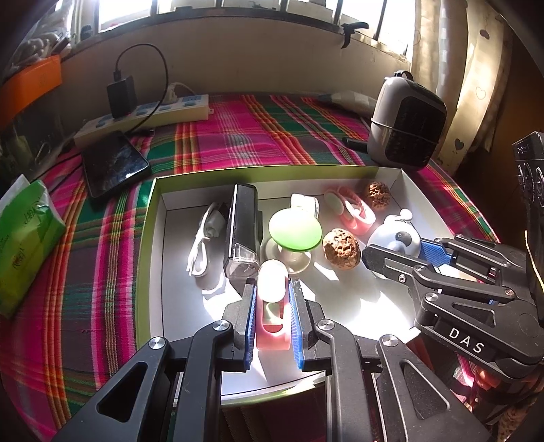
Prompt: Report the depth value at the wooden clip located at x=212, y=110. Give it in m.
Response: no wooden clip in this image

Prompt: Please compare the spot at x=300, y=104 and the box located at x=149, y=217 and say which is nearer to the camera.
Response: the box located at x=149, y=217

